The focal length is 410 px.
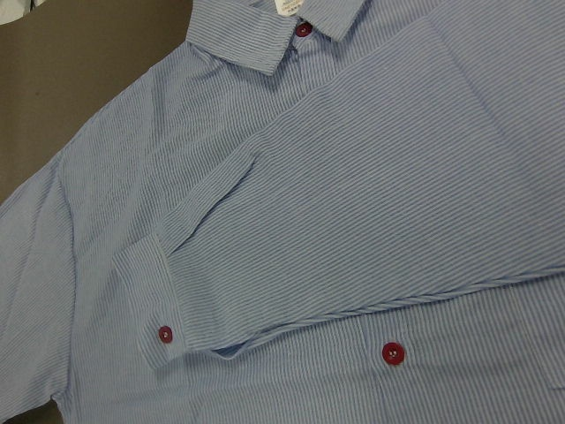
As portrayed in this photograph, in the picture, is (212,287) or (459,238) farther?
(212,287)

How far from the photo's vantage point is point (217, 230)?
1.016 feet

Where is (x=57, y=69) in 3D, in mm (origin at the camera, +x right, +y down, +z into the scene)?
(-238, -149, 429)

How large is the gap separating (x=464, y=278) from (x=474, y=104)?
107 millimetres

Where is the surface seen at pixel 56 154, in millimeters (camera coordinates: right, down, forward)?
(-224, -56, 401)

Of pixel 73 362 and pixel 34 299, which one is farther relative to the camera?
pixel 34 299

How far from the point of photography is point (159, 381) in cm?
30.6

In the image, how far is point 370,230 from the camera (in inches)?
10.34

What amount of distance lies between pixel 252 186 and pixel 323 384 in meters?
0.145

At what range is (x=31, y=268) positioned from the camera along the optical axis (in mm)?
387

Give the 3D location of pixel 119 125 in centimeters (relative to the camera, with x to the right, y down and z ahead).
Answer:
(-15.2, -7.9, 37.9)

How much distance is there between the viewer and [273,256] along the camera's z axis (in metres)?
0.288

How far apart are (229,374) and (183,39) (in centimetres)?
28.4

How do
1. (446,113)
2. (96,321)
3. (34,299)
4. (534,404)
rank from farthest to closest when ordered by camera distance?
(34,299)
(96,321)
(446,113)
(534,404)

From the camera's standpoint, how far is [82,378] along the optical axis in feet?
1.107

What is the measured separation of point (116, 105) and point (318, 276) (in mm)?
254

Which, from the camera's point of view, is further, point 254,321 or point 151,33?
point 151,33

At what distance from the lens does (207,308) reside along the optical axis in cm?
29.7

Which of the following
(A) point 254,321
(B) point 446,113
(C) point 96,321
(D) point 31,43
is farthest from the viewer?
(D) point 31,43

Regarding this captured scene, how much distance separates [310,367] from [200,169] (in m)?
0.173

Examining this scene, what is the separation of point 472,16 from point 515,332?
0.196 meters

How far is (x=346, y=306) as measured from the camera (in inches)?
10.22

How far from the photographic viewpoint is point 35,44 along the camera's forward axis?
1.490 feet
